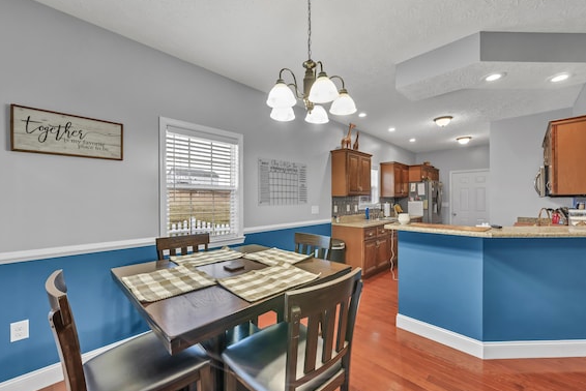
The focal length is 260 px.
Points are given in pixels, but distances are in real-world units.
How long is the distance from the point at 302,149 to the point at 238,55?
169 centimetres

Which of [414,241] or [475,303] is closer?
[475,303]

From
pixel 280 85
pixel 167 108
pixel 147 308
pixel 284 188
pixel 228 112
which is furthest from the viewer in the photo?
pixel 284 188

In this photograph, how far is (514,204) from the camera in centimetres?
426

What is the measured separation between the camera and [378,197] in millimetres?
5837

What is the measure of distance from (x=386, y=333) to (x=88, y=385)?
224 cm

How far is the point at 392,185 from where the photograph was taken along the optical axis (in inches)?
229

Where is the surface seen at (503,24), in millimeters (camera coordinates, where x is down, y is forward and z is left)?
(-1350, 1916, -1660)

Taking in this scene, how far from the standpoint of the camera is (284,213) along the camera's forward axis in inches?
141

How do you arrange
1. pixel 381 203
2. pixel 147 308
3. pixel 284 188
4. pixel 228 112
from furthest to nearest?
pixel 381 203
pixel 284 188
pixel 228 112
pixel 147 308

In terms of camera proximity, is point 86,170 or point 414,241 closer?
point 86,170

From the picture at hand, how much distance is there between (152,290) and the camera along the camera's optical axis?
4.53 ft

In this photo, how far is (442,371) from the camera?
1.90 metres

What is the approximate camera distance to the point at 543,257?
1.99 meters

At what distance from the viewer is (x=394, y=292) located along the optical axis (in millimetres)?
3483

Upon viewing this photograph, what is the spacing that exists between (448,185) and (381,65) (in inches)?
219

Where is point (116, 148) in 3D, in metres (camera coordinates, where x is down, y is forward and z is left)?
(-0.39, 2.17, 1.45)

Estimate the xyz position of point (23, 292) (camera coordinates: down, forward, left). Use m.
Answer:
(0.64, 1.82, 1.80)

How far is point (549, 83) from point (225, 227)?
3.61 meters

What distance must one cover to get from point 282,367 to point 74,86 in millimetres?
2406

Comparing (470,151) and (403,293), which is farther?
(470,151)

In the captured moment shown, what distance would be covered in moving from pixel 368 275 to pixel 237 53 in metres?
3.56

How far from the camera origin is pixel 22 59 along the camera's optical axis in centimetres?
181
